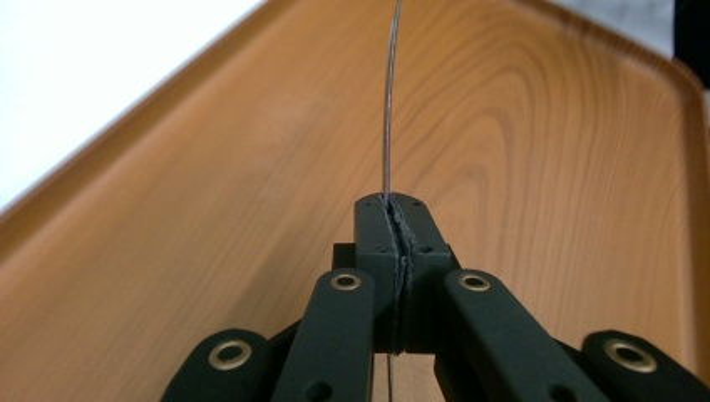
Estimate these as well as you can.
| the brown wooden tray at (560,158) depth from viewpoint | 20 centimeters. |
